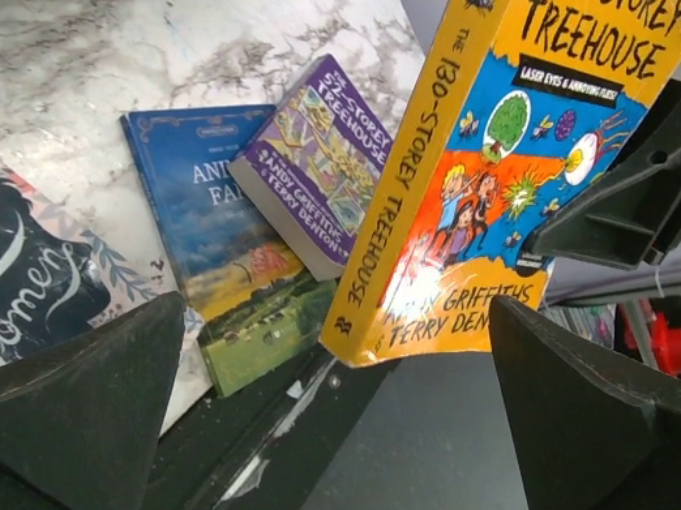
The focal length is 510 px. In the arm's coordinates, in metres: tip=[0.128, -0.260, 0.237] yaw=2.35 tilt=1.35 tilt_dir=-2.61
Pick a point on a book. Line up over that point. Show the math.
Book: at (570, 20)
Where the gripper would land: (50, 368)
Offset right in the image: about 0.058 m
Offset up in the image: about 0.110 m
Image right, in the arm's axes = (cos(yaw), sin(yaw)) = (cos(2.35), sin(2.35)) = (-0.703, 0.711)
Image up, in the arm's axes = (-sin(yaw), cos(yaw)) = (-0.711, -0.703)
Move = offset right * image right + offset up * image up = 0.058 * (-0.703, 0.711) + 0.110 * (-0.711, -0.703) = (-0.119, -0.036) m
Goal = tip + move = (0.128, -0.260) + (-0.119, -0.036) = (0.009, -0.296) m
Distance to move = sqrt((-0.119)^2 + (-0.036)^2) = 0.124 m
Lined up before moving (within 0.02 m)? 0.124 >= 0.02, so no
